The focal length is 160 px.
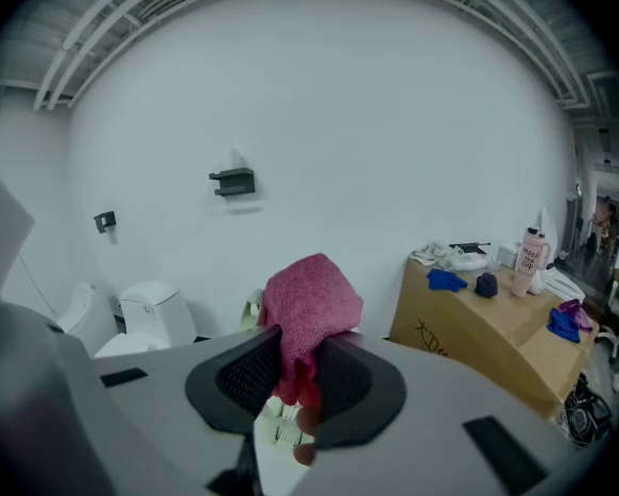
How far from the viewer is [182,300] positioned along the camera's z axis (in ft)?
2.096

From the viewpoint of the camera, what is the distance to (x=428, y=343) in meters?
0.497

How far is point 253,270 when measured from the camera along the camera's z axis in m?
0.733

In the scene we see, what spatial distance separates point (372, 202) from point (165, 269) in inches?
45.39

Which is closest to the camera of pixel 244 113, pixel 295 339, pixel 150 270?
pixel 295 339

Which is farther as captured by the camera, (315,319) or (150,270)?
(150,270)

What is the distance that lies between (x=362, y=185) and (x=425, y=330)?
646 millimetres

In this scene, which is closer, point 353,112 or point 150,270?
point 353,112

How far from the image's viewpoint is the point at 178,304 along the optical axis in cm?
61.1

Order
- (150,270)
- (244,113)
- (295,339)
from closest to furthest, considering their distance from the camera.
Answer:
(295,339), (244,113), (150,270)

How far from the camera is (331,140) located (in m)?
0.572

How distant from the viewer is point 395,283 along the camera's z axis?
2.486 feet

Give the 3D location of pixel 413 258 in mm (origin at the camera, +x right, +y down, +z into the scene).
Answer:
(484, 47, 679)

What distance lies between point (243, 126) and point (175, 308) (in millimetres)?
869

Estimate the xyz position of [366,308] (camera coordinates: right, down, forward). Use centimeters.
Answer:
(30.6, 31.8, 79.8)

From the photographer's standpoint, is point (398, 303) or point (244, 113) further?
point (398, 303)

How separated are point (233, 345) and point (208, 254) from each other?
2.587 feet

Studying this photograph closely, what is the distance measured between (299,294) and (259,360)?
4.5 centimetres

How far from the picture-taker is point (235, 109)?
51.5 cm

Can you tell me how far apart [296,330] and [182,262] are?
928 millimetres

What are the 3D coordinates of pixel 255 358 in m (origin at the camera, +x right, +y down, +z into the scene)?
(-0.027, 0.056, 0.069)

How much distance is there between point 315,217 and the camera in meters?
0.667

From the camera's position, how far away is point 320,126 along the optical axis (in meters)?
0.554
